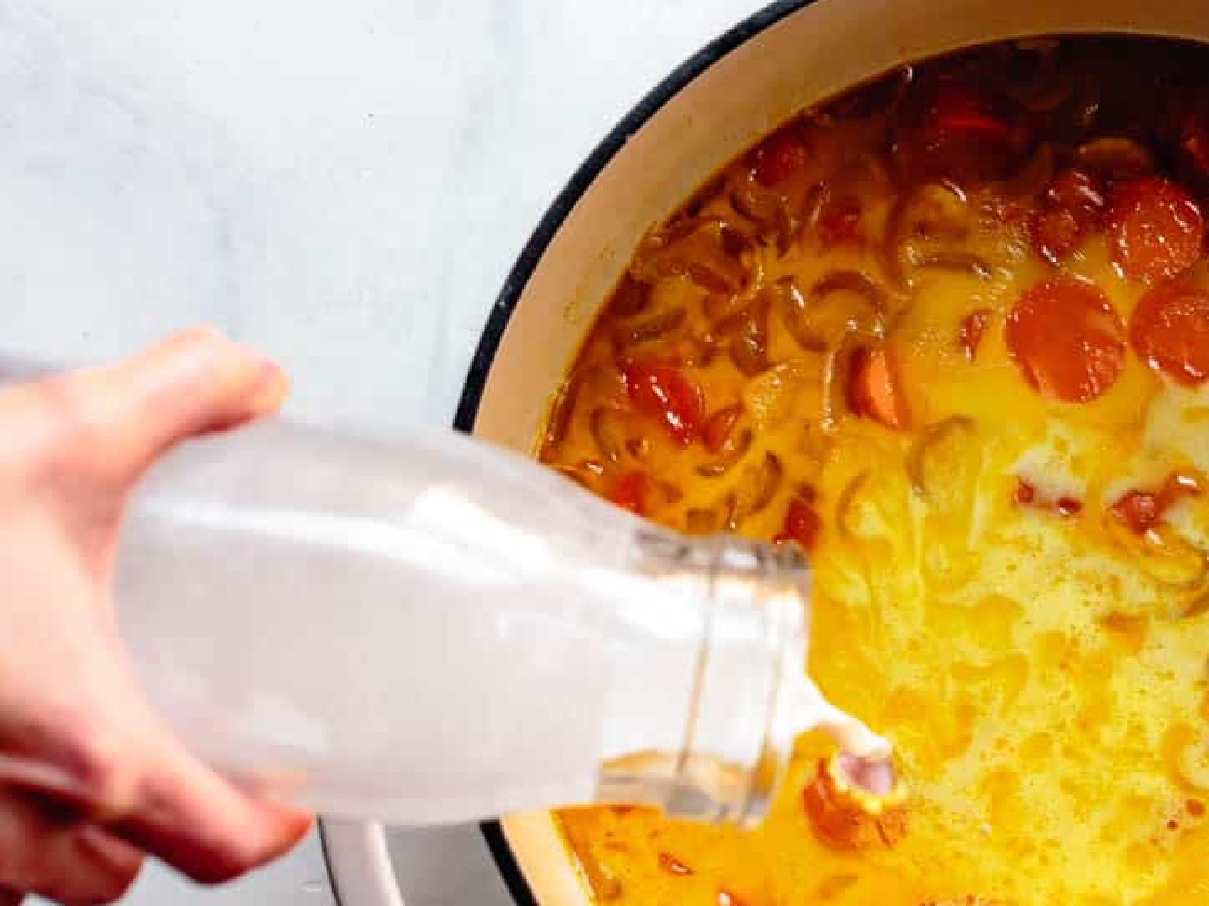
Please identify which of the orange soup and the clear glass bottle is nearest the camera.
clear glass bottle

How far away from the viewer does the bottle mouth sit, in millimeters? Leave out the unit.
540

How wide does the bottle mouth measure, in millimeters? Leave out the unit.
52

